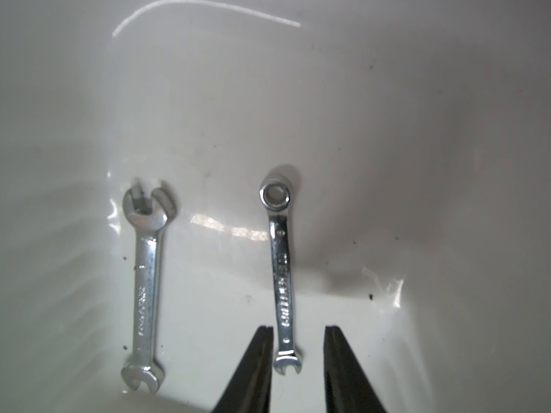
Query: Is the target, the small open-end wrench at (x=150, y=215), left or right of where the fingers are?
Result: Left
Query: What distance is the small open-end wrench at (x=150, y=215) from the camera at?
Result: 105 mm
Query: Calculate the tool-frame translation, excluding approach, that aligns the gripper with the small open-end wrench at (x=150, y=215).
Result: Left by 62 mm, up by 36 mm
